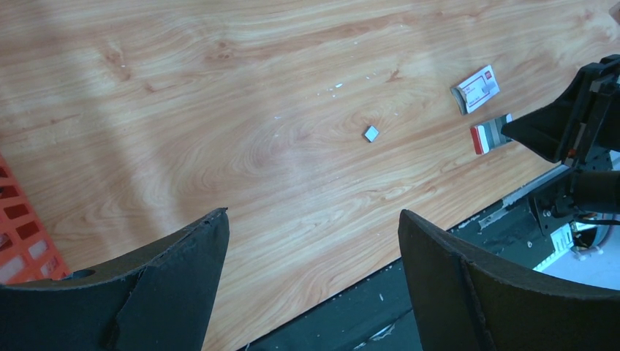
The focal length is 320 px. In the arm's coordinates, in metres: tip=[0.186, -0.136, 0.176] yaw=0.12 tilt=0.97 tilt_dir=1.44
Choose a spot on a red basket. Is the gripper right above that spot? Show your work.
Red basket: at (31, 259)
Where the gripper would land: (251, 201)
Gap right in the picture ≈ -0.149 m
Gap up in the picture ≈ -0.035 m
Picture right, in the arm's axes = (cos(yaw), sin(yaw)) = (cos(0.12), sin(0.12)) = (0.993, 0.120)
Picture up, in the arm's axes = (-sin(yaw), cos(yaw)) = (-0.120, 0.993)
Move = gap right × picture right + gap up × picture up = -0.149 × (0.993, 0.120) + (-0.035) × (-0.120, 0.993) = (-0.144, -0.053) m
Goal = tip + move = (0.186, -0.136) + (-0.144, -0.053) = (0.042, -0.189) m
Length of the move = √((-0.144)² + (-0.053)²) = 0.153 m
Lined up (within 0.02 m)? 0.153 ≥ 0.02, so no
